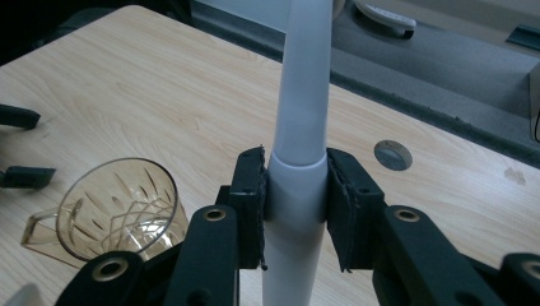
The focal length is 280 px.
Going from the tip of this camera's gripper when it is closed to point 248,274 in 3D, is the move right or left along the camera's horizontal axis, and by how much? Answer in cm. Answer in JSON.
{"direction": "left", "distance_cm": 2.8}

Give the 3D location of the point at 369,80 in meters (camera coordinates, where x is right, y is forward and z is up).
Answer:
(0.496, 1.364, 0.354)

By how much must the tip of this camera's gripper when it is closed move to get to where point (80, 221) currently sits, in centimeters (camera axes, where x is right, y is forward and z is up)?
(-14.9, 9.2, -4.4)

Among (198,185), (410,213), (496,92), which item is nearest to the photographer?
(410,213)

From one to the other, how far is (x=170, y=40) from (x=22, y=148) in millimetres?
268

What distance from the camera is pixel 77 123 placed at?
0.35 meters

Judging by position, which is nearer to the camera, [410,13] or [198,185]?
[198,185]

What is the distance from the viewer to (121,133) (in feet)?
1.14

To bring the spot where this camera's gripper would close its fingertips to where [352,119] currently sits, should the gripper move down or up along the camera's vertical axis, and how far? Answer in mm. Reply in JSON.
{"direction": "up", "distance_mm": 54}

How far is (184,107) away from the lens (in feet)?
1.25

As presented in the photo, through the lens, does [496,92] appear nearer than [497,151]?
No

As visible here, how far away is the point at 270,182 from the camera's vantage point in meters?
0.09

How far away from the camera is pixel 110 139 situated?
0.34 m

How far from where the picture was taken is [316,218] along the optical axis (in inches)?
3.65

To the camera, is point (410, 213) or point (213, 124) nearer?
point (410, 213)

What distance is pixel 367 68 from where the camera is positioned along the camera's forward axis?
1.42 meters

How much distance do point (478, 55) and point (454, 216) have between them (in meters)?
1.71

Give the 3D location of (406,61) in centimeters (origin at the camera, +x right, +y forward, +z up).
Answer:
(73.8, 147.9, 48.7)

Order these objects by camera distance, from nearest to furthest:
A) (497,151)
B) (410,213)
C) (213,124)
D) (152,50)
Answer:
(410,213)
(213,124)
(152,50)
(497,151)

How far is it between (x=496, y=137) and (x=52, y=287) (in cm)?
153.3

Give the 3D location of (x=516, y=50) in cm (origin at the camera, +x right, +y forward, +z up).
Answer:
(92.3, 102.9, 38.2)

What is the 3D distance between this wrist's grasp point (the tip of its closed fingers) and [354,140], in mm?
276

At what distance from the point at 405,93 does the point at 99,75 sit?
1302 mm

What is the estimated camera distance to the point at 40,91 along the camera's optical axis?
0.38 meters

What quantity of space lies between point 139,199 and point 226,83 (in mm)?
227

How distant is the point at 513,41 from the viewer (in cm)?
101.8

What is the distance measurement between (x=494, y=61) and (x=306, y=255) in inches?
77.98
